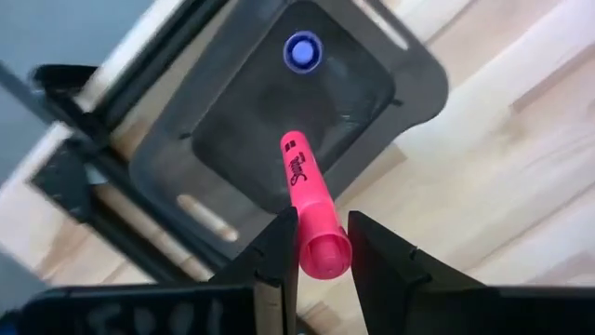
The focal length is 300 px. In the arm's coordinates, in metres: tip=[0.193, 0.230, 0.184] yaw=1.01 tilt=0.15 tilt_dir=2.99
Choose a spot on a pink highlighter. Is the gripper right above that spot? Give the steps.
Pink highlighter: at (325, 246)
Going straight down, the gripper lands at: (328, 222)
Error right in the image ≈ -0.001 m
Error up in the image ≈ -0.002 m
Image right, in the arm's axes = (cos(yaw), sin(yaw)) = (cos(1.01), sin(1.01)) = (0.532, 0.847)
Image up, in the arm's axes = (-sin(yaw), cos(yaw)) = (-0.847, 0.532)
Move = error right × image right + error up × image up = -0.001 × (0.532, 0.847) + (-0.002) × (-0.847, 0.532) = (0.001, -0.002) m
New position = tip + move = (0.193, 0.230) + (0.001, -0.002) = (0.194, 0.228) m
Length of the move = √(0.001² + (-0.002)²) = 0.002 m
Lined up (within 0.02 m)? 0.002 < 0.02, so yes
